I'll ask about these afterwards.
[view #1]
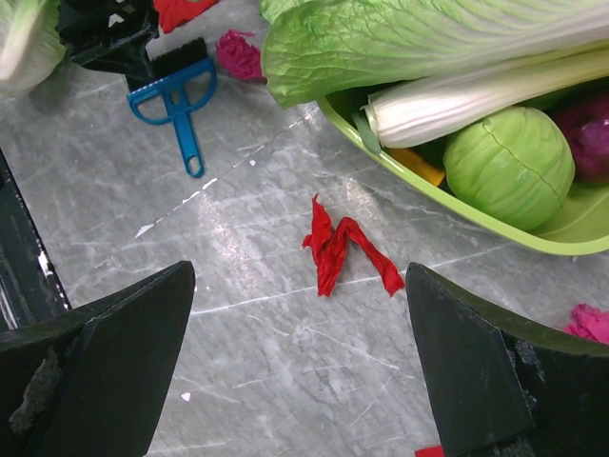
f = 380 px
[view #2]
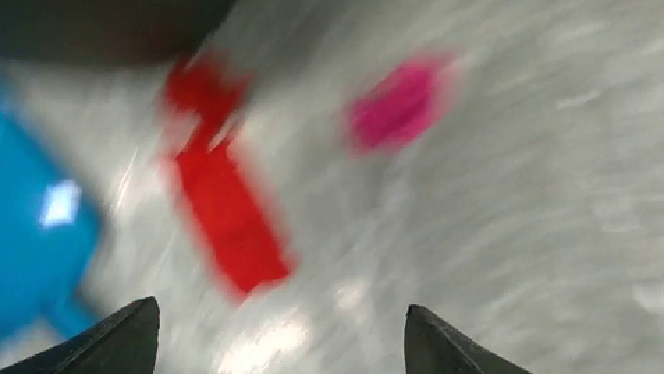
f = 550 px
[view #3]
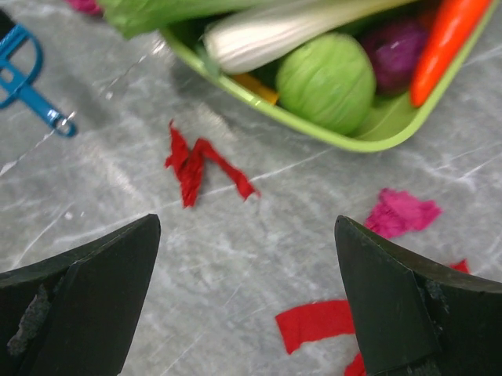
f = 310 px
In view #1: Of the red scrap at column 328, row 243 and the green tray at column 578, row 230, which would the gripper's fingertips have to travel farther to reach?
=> green tray
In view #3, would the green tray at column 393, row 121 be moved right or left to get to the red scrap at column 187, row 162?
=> left
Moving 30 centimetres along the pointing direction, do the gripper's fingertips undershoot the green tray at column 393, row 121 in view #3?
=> no
